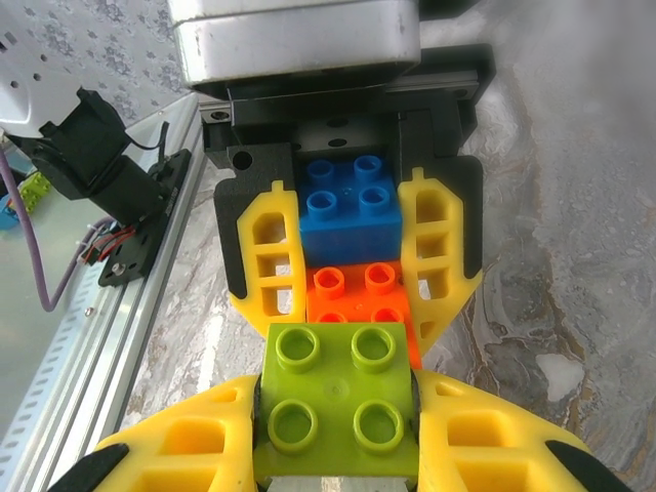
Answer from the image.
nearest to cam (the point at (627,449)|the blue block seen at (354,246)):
The blue block seen at (354,246)
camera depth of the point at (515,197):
244 mm
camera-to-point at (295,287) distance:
129 mm
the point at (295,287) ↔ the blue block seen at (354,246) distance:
23 mm
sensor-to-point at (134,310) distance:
379 mm
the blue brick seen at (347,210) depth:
125 mm
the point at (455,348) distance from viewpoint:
208 mm
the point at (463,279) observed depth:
129 mm
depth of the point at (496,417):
69 mm
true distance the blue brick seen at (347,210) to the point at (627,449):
144 mm
